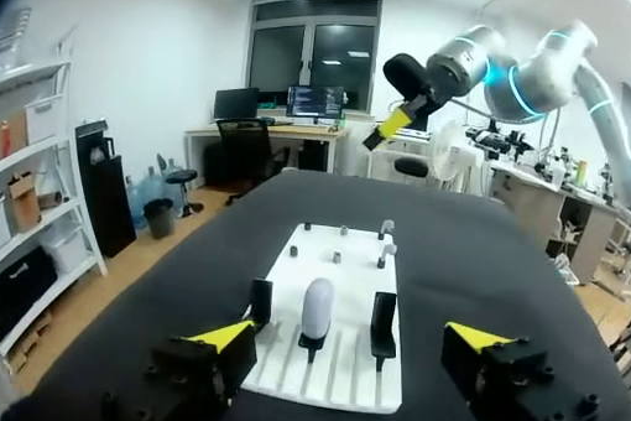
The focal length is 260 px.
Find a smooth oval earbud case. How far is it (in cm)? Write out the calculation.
Pixel: (314, 308)
Edges: (313, 340), (321, 277)
Apparent size = √((321 − 313)² + (340 − 277)²) = 64 px
True size ≈ 5.4 cm
Depth = focal length × true size / apparent size = 260 × 5.4 / 64 = 21.9 cm
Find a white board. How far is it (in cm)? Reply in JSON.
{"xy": [339, 364], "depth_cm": 20.4}
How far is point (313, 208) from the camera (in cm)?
52.3
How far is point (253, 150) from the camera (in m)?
1.833
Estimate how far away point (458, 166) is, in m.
1.182
